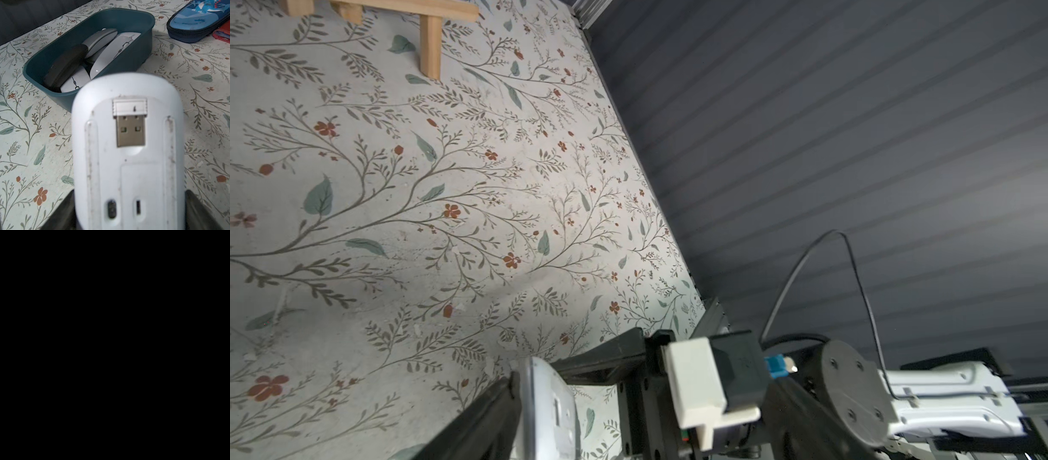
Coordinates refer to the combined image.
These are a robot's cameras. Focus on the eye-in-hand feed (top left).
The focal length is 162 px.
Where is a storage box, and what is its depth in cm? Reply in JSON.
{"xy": [129, 19], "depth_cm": 35.0}
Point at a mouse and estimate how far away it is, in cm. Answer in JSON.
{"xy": [129, 177], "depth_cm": 6.5}
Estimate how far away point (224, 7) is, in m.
0.350
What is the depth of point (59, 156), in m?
0.240
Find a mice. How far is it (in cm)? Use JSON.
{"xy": [112, 51], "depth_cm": 29.7}
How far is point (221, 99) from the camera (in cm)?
25.2
